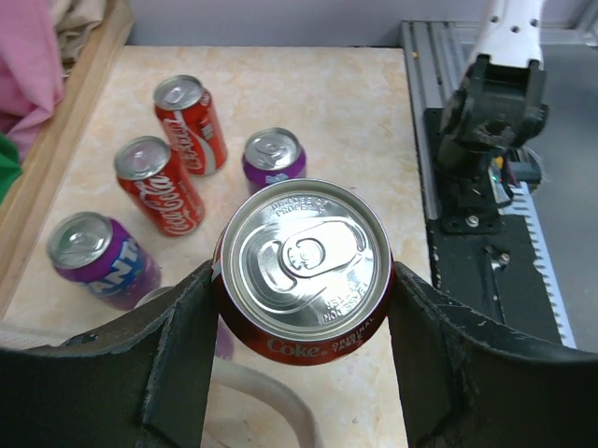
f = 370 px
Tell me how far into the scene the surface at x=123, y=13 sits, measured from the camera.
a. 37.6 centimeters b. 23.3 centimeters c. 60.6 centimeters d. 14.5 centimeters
c.
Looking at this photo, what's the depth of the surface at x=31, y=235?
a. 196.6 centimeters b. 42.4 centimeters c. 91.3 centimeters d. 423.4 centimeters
b.
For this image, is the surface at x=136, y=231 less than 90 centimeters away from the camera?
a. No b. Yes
b.
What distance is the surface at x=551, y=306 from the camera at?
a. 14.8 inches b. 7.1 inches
a.
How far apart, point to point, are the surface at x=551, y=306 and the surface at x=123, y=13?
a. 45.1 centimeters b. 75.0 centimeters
b.
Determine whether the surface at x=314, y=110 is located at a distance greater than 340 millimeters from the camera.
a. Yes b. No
a.
